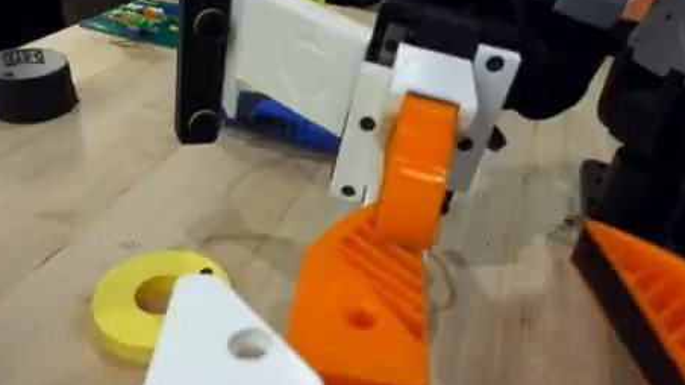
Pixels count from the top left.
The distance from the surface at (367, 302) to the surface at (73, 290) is 29.1 cm.
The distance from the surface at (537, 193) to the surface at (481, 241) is 10.9 cm.
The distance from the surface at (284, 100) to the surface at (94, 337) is 19.3 cm.
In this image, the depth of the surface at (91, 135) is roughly 54.5 cm.
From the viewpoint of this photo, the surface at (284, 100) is 31.0 cm away.
